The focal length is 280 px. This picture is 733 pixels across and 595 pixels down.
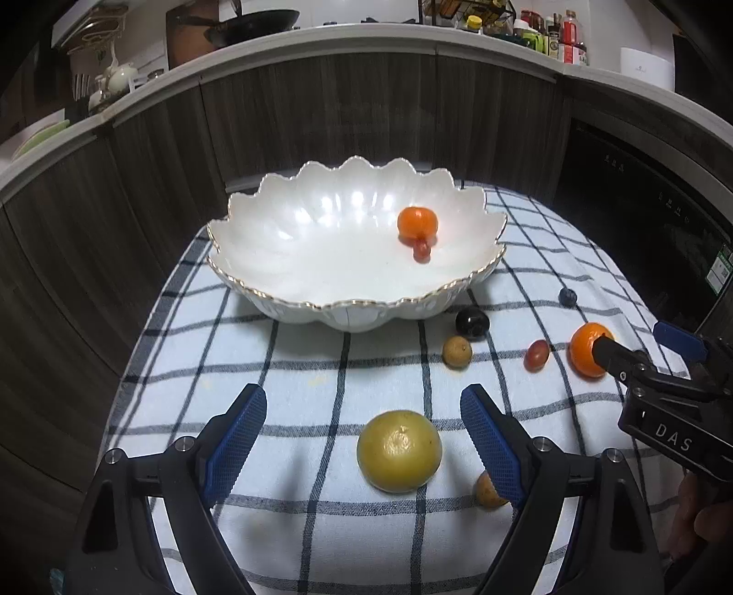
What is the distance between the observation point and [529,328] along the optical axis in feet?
0.730

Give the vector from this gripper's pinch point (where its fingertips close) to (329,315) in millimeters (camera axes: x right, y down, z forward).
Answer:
(-20, -32, 39)

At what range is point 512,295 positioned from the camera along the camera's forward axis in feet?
0.827

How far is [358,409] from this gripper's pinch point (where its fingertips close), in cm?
6.3

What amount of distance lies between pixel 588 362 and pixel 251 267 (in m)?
0.312

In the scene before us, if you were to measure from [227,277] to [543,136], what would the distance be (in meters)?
0.868

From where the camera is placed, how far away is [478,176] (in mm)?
690

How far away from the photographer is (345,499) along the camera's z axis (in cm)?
14.0

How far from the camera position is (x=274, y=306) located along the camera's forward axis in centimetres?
17.2

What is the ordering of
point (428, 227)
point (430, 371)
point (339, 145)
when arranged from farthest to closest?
point (339, 145) → point (428, 227) → point (430, 371)

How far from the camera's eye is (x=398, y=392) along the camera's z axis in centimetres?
19.2

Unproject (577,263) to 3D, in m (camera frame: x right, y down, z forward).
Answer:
(0.267, -0.060, 0.272)

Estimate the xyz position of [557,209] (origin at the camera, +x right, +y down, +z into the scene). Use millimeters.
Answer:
(597, -312, 672)

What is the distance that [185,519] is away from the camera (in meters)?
0.042

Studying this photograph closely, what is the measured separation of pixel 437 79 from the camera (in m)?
0.493

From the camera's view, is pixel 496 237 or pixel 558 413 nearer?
pixel 558 413

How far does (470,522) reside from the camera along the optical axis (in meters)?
0.123

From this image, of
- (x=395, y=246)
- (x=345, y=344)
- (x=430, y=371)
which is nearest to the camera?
(x=430, y=371)

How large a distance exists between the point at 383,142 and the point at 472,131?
0.798 feet

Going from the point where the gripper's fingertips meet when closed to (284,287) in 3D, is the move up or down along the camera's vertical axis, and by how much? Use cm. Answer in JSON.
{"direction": "up", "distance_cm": 5.8}

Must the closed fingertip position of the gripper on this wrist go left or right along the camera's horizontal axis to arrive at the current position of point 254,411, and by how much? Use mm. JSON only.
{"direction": "left", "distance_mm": 41}

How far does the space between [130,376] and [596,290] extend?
0.490 m

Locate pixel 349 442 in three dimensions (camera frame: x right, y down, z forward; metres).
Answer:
(-0.008, 0.084, 0.168)

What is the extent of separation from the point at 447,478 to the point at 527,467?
103 millimetres

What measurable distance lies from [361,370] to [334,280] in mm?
98

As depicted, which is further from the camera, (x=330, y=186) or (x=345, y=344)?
(x=330, y=186)

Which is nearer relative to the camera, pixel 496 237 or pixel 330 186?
pixel 496 237
